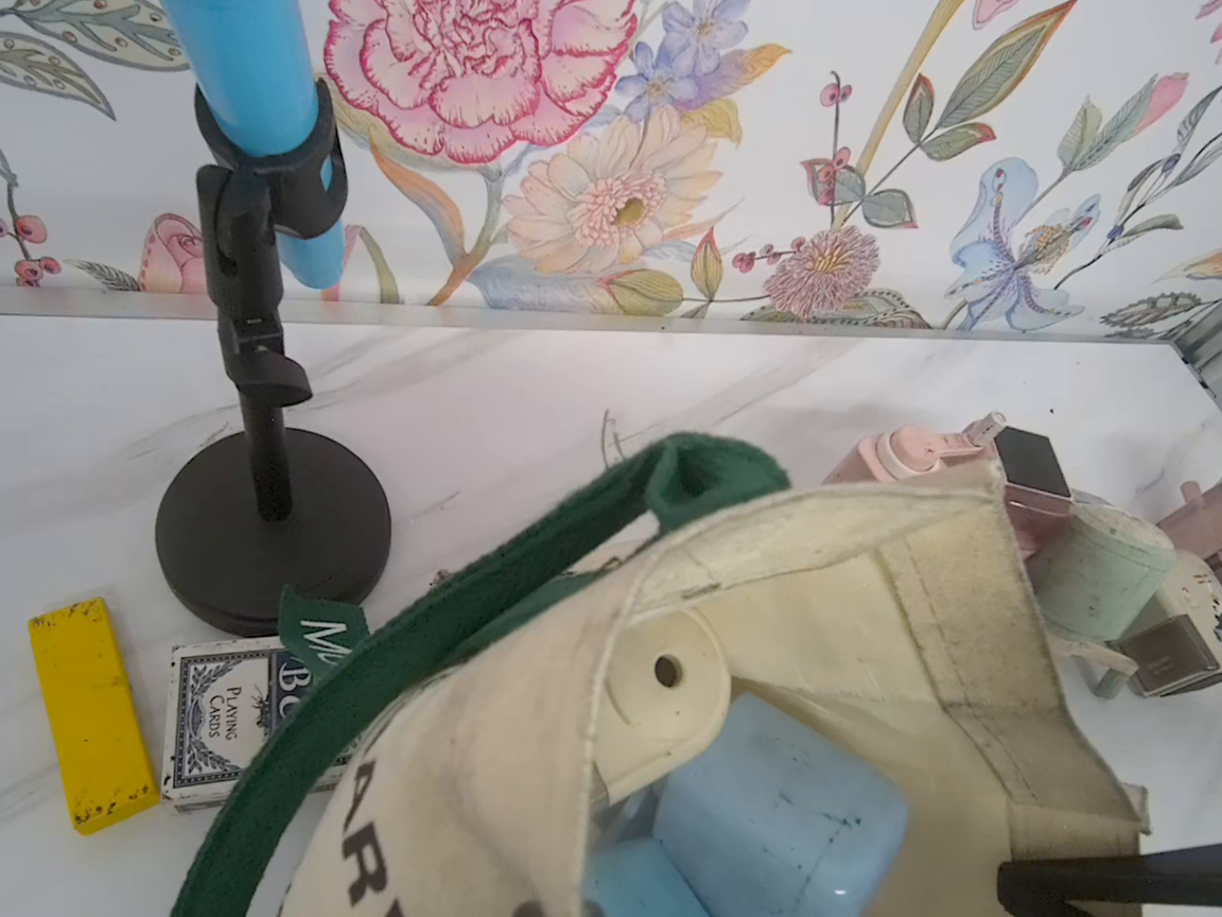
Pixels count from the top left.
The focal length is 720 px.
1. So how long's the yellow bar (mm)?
92 millimeters
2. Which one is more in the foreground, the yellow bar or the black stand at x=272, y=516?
the yellow bar
